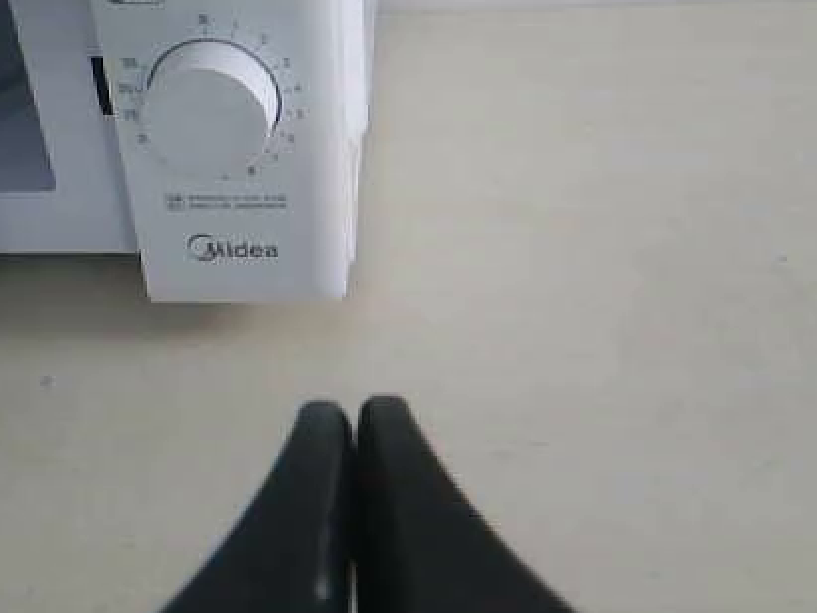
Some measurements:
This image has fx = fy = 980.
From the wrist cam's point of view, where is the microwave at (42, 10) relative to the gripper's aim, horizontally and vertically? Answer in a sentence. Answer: The gripper is lined up with the microwave once it moves 10.7 centimetres left and 1.4 centimetres up.
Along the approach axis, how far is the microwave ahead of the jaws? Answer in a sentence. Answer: Projected onto the approach axis, the distance from the fingertips to the microwave comes to 25.1 centimetres.
